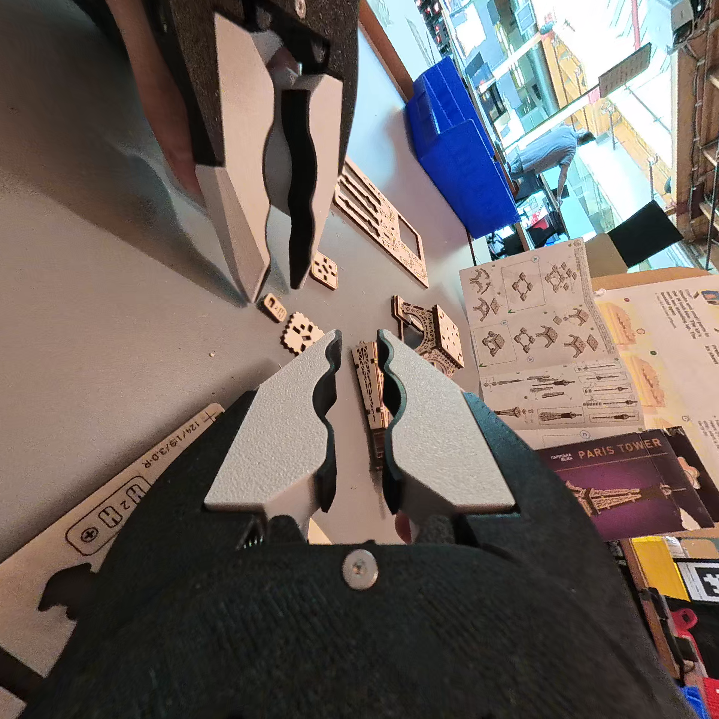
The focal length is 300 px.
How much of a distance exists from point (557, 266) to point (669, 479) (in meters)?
0.280

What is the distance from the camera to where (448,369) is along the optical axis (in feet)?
0.945

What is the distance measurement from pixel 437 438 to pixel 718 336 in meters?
0.530

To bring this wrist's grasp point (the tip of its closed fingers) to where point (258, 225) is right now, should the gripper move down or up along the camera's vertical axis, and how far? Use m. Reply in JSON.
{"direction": "up", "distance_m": 0.045}

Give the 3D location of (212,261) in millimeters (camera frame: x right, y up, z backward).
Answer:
(-76, 51, -156)

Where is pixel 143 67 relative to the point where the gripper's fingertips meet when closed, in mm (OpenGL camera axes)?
(-77, 90, 45)

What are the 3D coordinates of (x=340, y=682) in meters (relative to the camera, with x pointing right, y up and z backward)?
(-0.002, -0.042, -0.039)

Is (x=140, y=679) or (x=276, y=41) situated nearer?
(x=140, y=679)

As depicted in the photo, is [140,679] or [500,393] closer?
[140,679]

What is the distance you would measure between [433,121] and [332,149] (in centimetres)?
49.7

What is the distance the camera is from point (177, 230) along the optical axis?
0.481 feet

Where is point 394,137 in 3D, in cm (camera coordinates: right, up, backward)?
(5.6, 35.7, -48.5)

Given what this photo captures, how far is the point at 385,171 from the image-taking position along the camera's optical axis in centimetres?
40.3

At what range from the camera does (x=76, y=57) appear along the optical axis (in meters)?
0.135

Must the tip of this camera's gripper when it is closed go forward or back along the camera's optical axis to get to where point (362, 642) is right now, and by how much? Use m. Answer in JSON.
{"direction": "back", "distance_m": 0.111}

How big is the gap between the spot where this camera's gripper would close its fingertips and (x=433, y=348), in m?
0.129

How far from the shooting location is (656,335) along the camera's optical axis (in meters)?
0.399

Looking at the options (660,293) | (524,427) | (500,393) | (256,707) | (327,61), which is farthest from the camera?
(660,293)

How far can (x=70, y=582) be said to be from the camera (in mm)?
85

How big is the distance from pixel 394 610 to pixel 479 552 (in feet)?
0.057

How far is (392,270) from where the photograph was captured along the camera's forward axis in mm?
320

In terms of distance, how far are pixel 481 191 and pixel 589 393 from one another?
45.3 cm

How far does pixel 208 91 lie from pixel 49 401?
11.1 cm

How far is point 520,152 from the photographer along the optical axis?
11.932 feet

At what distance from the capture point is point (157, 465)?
10.9 centimetres

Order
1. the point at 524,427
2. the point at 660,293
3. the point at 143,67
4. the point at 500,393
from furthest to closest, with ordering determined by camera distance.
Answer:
the point at 660,293, the point at 500,393, the point at 524,427, the point at 143,67

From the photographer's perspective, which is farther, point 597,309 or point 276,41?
point 597,309
